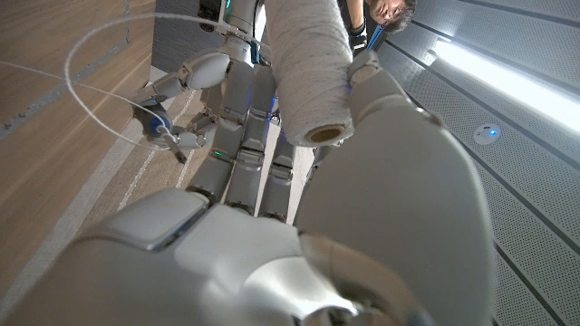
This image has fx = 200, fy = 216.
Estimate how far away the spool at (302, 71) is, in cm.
11.6
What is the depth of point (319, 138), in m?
0.122
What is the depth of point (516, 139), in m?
0.930
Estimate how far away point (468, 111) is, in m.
1.127
